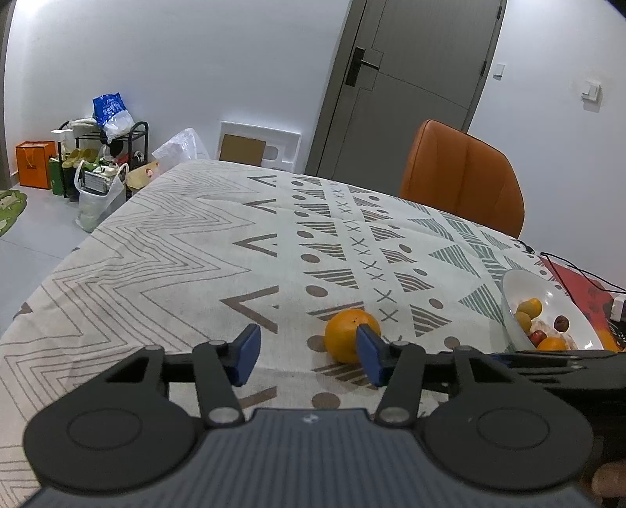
Say the depth of the spot at (x=171, y=224).
~27.2 centimeters
Work out which of the spot at (x=400, y=162) and the spot at (x=258, y=290) is closer to the camera.
the spot at (x=258, y=290)
How do the spot at (x=365, y=390) and the spot at (x=135, y=160) compare, which is closer to the camera?
the spot at (x=365, y=390)
How much extra distance from the camera does the spot at (x=502, y=272) have compared with the spot at (x=152, y=385)?
~29.6 centimeters
Kindly provide the distance between the spot at (x=171, y=224) and the spot at (x=502, y=272).
~43.8 centimeters
How far are the spot at (x=365, y=390) and the spot at (x=400, y=162) from each other?
~165.9 centimeters
What distance separates the spot at (x=258, y=290) from the spot at (x=135, y=160)?
~167.1 centimeters
